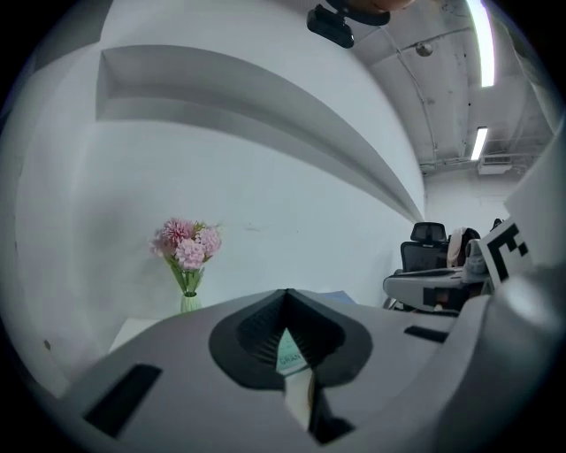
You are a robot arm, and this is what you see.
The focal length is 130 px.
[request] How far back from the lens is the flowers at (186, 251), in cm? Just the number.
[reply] 16.2
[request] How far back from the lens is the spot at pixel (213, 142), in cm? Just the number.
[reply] 31.8
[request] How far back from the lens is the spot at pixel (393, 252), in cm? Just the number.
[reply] 116.6
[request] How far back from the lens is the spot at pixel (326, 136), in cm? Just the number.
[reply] 50.9
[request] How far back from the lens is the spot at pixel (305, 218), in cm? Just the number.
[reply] 50.0
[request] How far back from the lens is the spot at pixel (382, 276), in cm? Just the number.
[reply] 101.2
